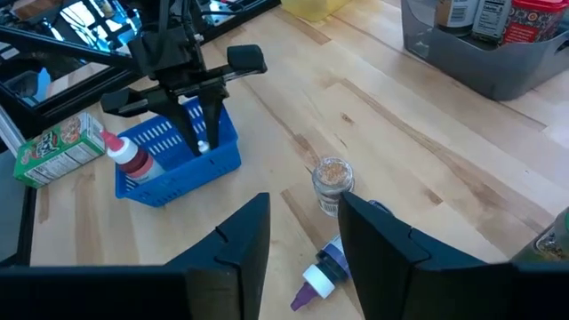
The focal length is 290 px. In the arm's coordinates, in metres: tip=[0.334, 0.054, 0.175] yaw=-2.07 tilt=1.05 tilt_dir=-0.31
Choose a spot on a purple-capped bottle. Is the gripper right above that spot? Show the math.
Purple-capped bottle: at (324, 274)
Spot straight below the gripper: (360, 307)
Gap right in the picture: about -0.024 m
Gap up in the picture: about 0.022 m
Picture right, in the arm's axes = (cos(yaw), sin(yaw)) = (cos(-2.07), sin(-2.07)) = (-0.479, -0.878)
Picture up, in the arm's axes = (-sin(yaw), cos(yaw)) = (0.878, -0.479)
Move = gap right * picture right + gap up * picture up = -0.024 * (-0.479, -0.878) + 0.022 * (0.878, -0.479) = (0.031, 0.011) m
Target = tip + move = (0.334, 0.054) + (0.031, 0.011) = (0.365, 0.065) m
Length of the move = sqrt(0.031^2 + 0.011^2) = 0.033 m
Lined up (within 0.02 m)? 0.033 >= 0.02, so no
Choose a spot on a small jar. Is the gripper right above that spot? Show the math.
Small jar: at (332, 173)
Spot straight below the gripper: (360, 307)
Gap right in the picture: about -0.004 m
Gap up in the picture: about 0.103 m
Picture right, in the arm's axes = (cos(yaw), sin(yaw)) = (cos(-2.07), sin(-2.07)) = (-0.479, -0.878)
Picture up, in the arm's axes = (-sin(yaw), cos(yaw)) = (0.878, -0.479)
Move = gap right * picture right + gap up * picture up = -0.004 * (-0.479, -0.878) + 0.103 * (0.878, -0.479) = (0.092, -0.046) m
Target = tip + move = (0.334, 0.054) + (0.092, -0.046) = (0.426, 0.008) m
Length of the move = sqrt(0.092^2 + (-0.046)^2) = 0.103 m
Lined up (within 0.02 m)? 0.103 >= 0.02, so no
